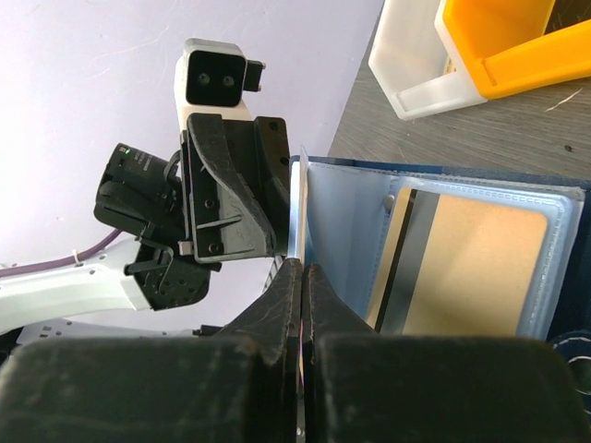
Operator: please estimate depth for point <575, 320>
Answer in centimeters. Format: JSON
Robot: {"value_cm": 9.4}
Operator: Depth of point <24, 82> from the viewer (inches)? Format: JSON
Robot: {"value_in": 24.6}
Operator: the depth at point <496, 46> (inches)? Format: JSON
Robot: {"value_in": 10.4}
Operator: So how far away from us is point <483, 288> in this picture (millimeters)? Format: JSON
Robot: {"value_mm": 110}
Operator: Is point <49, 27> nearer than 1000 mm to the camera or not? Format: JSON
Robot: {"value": true}
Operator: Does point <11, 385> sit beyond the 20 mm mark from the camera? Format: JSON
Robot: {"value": true}
